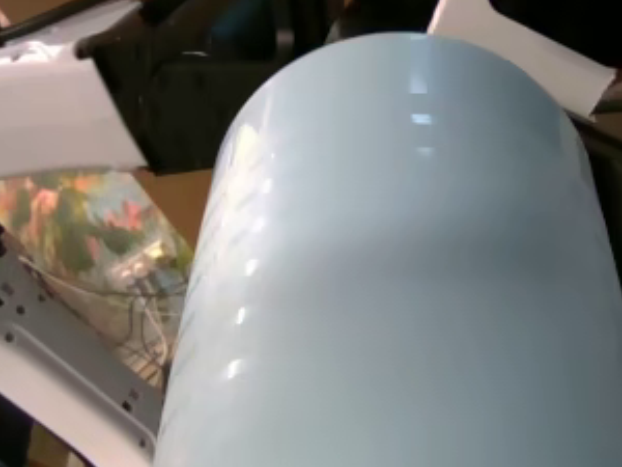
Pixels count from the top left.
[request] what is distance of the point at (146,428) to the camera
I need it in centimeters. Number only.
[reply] 45.7
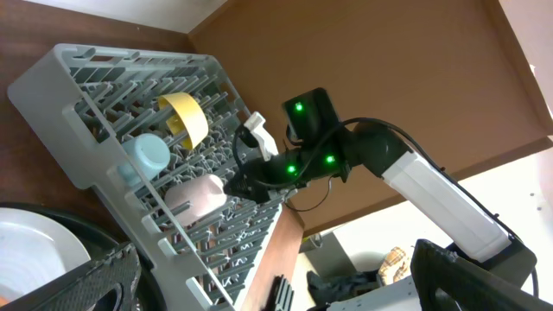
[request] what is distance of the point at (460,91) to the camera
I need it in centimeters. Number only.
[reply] 77.8
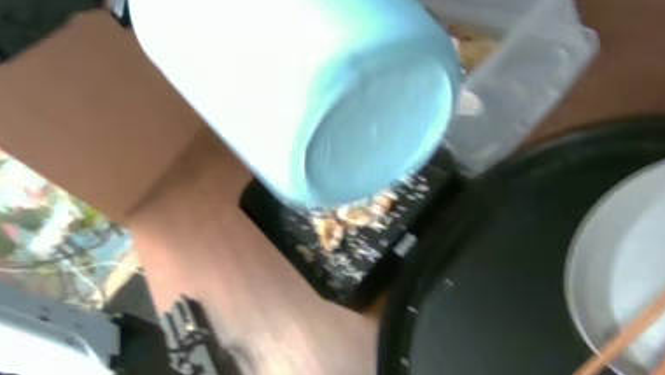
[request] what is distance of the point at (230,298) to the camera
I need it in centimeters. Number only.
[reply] 69.9
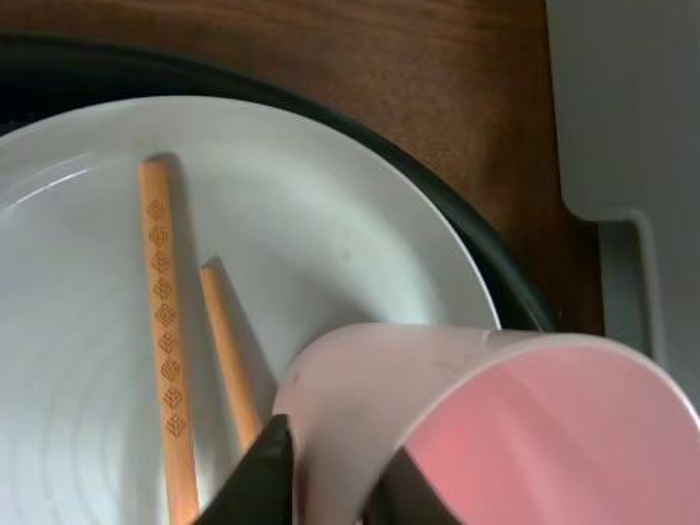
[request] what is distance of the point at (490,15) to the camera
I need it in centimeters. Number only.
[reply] 20.3
